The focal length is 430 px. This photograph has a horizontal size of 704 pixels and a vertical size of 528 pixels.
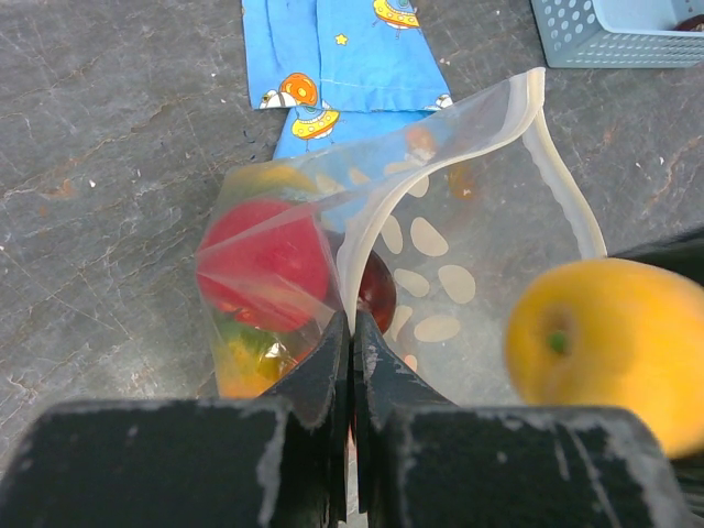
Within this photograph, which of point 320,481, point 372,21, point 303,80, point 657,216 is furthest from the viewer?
point 657,216

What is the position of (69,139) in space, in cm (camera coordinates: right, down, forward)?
(-21.6, -9.3, 31.8)

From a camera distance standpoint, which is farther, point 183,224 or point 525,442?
point 183,224

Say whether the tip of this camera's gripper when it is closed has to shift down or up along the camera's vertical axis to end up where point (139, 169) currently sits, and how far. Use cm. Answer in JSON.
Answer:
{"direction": "up", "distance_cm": 9.2}

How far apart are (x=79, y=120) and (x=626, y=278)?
0.369m

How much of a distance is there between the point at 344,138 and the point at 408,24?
0.137 meters

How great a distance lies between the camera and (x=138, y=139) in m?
0.334

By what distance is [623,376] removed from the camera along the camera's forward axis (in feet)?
0.340

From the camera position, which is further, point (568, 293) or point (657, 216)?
point (657, 216)

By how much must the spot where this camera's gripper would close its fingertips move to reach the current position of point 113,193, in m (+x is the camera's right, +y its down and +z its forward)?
(-0.183, -0.072, 0.174)

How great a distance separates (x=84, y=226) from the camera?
0.313 meters

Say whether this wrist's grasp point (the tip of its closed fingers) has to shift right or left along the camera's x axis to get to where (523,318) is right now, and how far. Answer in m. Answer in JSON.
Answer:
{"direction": "right", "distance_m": 0.054}

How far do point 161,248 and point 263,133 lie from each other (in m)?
0.129

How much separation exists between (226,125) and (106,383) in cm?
22.0

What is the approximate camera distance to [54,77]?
0.320 m

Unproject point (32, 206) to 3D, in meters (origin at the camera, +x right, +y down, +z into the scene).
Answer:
(-0.233, -0.041, 0.303)

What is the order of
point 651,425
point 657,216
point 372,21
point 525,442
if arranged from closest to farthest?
point 525,442
point 651,425
point 372,21
point 657,216

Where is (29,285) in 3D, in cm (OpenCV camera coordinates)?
(-23.0, 1.6, 29.6)

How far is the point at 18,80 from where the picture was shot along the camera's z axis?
1.021ft

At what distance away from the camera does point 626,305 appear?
109 mm

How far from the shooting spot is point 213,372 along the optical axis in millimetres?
329

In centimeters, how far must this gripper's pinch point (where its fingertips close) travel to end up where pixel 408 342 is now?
24.6

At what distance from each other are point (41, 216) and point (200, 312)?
5.14 inches

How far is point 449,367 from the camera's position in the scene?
40.2cm

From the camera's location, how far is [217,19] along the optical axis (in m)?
0.370

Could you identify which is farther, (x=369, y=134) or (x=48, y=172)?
(x=369, y=134)

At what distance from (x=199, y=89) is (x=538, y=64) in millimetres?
383
